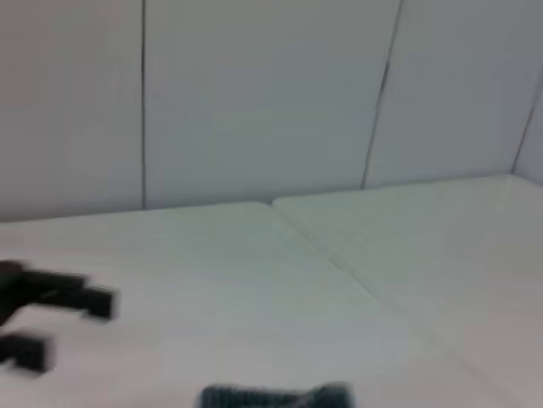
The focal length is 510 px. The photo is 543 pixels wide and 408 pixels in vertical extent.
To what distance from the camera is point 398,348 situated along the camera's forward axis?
1.603 ft

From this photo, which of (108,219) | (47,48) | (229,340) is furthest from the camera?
(108,219)

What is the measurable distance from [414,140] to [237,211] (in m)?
0.346

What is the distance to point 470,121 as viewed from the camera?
3.018 feet

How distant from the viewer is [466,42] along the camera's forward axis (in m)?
0.835

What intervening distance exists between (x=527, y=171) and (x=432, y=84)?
0.311 m

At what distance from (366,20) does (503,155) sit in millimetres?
441

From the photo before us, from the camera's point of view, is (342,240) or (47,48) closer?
(47,48)

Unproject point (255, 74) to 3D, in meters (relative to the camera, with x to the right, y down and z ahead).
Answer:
(-0.029, -0.177, 0.697)

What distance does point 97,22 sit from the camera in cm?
58.5

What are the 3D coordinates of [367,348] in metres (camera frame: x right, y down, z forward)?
(0.085, 0.134, 0.485)

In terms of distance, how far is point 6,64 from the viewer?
564 millimetres

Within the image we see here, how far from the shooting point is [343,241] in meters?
0.682

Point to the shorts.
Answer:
(271, 396)

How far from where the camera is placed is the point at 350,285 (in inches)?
23.05

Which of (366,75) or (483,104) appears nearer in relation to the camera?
(366,75)

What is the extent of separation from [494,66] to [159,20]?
579 millimetres

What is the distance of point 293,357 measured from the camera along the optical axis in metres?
0.464
